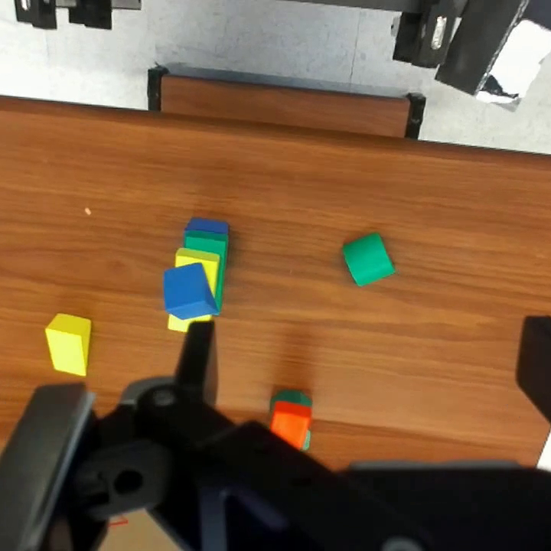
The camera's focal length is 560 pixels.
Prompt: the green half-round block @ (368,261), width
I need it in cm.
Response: 3.1 centimetres or so.

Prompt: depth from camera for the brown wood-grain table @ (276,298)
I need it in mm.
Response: Its depth is about 462 millimetres.

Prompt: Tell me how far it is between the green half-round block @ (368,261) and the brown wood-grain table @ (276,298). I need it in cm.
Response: 8.6 centimetres

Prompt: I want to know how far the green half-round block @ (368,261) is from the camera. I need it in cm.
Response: I'd estimate 41.9 centimetres.

